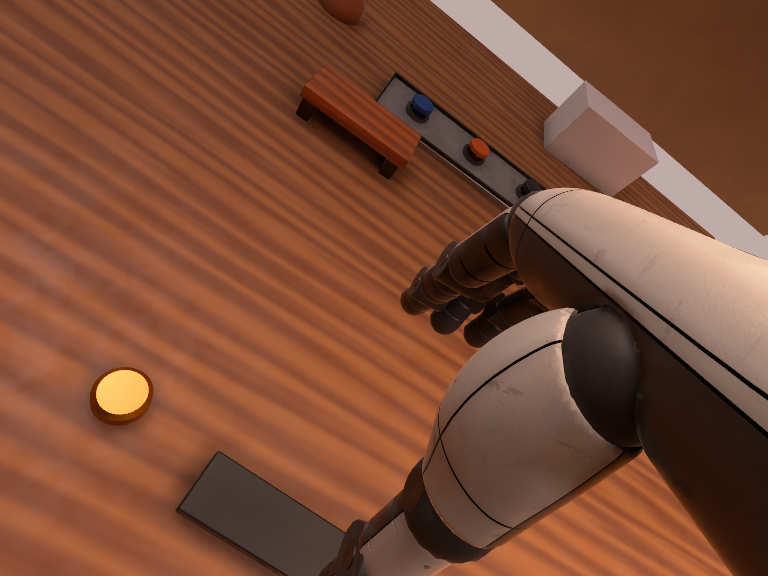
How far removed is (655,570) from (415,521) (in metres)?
0.629

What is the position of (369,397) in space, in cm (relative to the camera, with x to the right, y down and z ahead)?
(-1.6, 11.9, 47.9)

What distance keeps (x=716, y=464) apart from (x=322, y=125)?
673mm

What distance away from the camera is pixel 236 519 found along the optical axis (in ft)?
1.134

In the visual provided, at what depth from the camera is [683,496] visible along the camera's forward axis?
78mm

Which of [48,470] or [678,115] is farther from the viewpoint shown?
[678,115]

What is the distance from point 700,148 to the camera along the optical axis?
4.251m

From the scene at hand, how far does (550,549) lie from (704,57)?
4691mm

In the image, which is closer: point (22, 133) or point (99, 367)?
point (99, 367)

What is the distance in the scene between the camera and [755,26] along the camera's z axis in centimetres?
350.6

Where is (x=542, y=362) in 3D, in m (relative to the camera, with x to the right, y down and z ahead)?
(0.035, 0.017, 0.098)

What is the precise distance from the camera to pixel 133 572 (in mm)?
314

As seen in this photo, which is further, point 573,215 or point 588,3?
point 588,3

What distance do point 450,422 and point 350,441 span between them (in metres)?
0.354

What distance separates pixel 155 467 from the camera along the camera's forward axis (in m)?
0.351

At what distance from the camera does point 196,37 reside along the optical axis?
0.621 m

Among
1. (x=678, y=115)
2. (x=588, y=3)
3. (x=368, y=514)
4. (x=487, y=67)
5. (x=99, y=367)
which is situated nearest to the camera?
(x=99, y=367)

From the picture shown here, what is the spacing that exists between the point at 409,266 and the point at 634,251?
51.2 centimetres

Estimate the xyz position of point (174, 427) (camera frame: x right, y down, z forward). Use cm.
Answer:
(-17.7, 11.8, 37.1)

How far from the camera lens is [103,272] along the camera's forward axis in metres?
0.404

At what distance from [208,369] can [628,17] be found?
15.127 feet

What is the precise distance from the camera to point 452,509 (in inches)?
4.63

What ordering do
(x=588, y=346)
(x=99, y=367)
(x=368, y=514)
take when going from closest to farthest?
(x=588, y=346)
(x=99, y=367)
(x=368, y=514)
